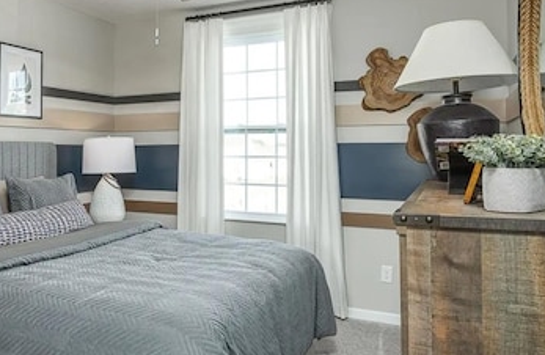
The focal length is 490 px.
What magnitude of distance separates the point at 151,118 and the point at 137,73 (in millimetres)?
470

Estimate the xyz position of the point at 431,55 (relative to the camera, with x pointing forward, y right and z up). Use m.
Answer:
(1.94, 0.57, 0.45)

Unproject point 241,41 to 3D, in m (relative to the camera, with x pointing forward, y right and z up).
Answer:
(4.24, -0.29, 1.18)

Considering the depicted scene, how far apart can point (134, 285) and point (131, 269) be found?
0.87ft

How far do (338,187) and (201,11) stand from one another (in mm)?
1914

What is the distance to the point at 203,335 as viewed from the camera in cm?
170

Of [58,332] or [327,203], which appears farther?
[327,203]

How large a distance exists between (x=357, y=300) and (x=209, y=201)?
1387 millimetres

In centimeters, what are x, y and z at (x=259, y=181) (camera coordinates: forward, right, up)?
(426, -13, -3)

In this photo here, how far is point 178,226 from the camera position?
4.31 m

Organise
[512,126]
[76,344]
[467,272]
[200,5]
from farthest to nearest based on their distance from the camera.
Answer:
[200,5] > [512,126] > [76,344] > [467,272]

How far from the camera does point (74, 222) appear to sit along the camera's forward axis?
3.04 m

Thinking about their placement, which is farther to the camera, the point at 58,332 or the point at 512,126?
the point at 512,126

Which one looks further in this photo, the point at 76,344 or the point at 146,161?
the point at 146,161

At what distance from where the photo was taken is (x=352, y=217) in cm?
396

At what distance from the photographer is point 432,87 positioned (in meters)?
2.35

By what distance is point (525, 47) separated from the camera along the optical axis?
2216mm

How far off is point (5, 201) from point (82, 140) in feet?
3.88

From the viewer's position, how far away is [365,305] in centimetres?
396

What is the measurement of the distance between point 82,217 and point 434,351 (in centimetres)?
245

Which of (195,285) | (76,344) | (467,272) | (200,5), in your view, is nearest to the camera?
(467,272)

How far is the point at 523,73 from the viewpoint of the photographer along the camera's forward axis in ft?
7.16

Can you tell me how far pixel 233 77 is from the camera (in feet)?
14.1
